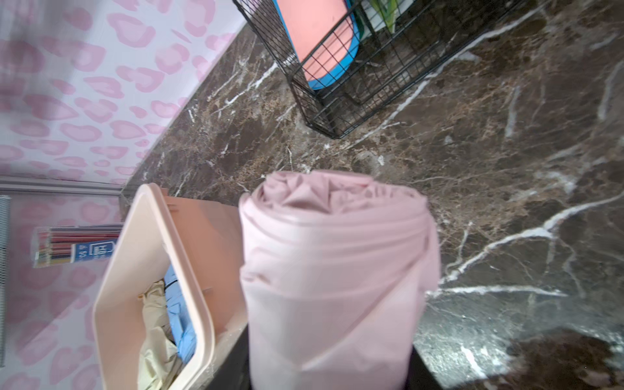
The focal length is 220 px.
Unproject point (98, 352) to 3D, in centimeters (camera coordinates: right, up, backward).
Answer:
(-32.6, -22.6, -33.6)

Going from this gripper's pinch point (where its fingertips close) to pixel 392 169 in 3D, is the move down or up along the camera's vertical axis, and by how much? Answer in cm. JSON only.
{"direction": "up", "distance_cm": 7.9}

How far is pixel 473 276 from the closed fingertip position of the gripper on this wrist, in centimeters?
18.8

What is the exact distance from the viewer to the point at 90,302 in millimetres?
623

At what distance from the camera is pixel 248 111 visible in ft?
1.283

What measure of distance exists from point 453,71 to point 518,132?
8.1cm

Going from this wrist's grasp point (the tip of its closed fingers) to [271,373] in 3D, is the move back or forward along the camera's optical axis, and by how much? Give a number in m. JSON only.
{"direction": "back", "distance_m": 0.036}

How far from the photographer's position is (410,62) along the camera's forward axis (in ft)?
0.789

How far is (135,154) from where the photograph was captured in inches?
25.83

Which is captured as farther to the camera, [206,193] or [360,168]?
[206,193]

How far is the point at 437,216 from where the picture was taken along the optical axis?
0.225m

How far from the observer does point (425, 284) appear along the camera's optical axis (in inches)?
2.51

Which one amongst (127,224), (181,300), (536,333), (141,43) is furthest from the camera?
(141,43)

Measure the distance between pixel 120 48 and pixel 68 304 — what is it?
2.089ft

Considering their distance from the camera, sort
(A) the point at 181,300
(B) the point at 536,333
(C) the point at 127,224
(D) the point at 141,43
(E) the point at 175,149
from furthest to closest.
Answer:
(E) the point at 175,149 > (D) the point at 141,43 > (A) the point at 181,300 > (C) the point at 127,224 > (B) the point at 536,333

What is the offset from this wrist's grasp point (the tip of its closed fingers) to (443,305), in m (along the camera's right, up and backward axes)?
(0.129, -0.051, -0.124)

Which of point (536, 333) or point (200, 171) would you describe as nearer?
point (536, 333)

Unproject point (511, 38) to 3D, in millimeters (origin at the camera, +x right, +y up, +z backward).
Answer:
(184, 134, -198)

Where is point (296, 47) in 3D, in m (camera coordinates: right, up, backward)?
(-0.018, 0.198, -0.313)

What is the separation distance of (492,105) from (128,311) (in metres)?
0.594

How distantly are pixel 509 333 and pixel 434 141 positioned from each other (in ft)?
0.576

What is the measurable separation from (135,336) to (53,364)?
0.405m

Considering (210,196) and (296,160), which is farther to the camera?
(210,196)

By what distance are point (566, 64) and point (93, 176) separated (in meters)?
1.020

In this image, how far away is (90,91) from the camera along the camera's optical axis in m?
0.462

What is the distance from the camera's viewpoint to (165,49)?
0.438 metres

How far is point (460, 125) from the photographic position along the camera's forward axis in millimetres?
217
